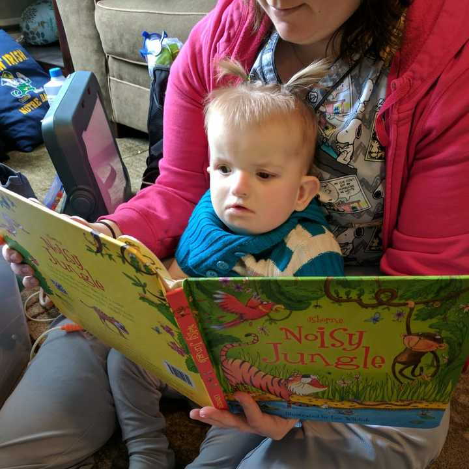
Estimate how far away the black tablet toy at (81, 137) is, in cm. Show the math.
Edge pixels: (67, 77), (104, 215)
Physical size ≈ 35.5 cm
Size in pixels = √((104 - 67)² + (215 - 77)²) = 143 px
Focal length ≈ 480 px
Depth = focal length × physical size / size in pixels = 480 × 35.5 / 143 = 119.2 cm
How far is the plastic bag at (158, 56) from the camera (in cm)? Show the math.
Edge pixels: (151, 32), (151, 78)
Physical size ≈ 14.3 cm
Size in pixels = 78 - 32 = 46 px
Depth = focal length × physical size / size in pixels = 480 × 14.3 / 46 = 149.2 cm
